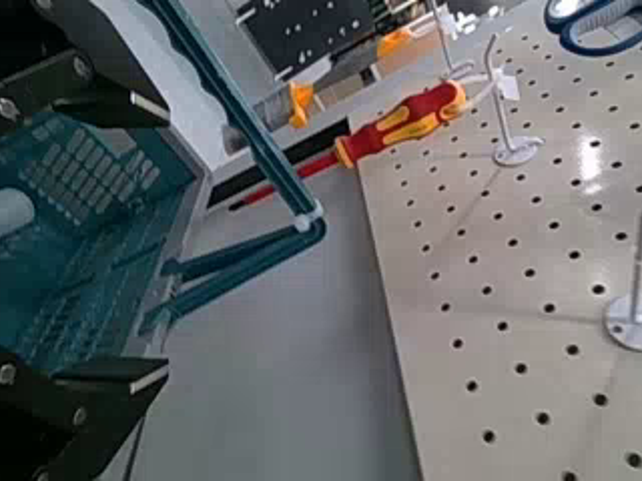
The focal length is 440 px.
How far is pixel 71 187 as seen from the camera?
0.400 m

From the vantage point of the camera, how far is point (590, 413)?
0.197 m

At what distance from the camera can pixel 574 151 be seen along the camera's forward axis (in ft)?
1.009

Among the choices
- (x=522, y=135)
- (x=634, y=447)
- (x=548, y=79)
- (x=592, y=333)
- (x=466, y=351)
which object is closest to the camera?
(x=634, y=447)

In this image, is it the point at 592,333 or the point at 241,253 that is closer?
the point at 592,333

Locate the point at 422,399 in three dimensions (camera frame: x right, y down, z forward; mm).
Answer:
(60, 94, 249)

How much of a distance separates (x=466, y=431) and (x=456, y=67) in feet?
1.278

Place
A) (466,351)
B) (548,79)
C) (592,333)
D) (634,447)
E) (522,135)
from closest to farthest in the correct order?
(634,447), (592,333), (466,351), (522,135), (548,79)

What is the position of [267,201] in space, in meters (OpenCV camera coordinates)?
(-0.065, -0.049, 0.555)

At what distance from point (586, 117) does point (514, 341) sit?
20.3 centimetres

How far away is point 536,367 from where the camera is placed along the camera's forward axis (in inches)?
8.85

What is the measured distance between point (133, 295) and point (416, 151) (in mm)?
272

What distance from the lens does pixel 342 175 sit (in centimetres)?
50.3

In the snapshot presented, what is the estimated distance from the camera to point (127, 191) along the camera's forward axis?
39.8cm

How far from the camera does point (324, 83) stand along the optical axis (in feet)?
1.539

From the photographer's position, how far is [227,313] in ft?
1.468

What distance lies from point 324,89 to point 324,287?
0.719ft

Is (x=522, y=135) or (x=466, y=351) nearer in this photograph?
(x=466, y=351)

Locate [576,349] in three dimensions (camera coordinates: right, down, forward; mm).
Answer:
(138, 59, 221)

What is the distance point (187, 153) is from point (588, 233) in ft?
1.028

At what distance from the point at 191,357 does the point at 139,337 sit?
0.185 meters

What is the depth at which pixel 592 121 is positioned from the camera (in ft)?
1.042

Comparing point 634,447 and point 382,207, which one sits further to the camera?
point 382,207
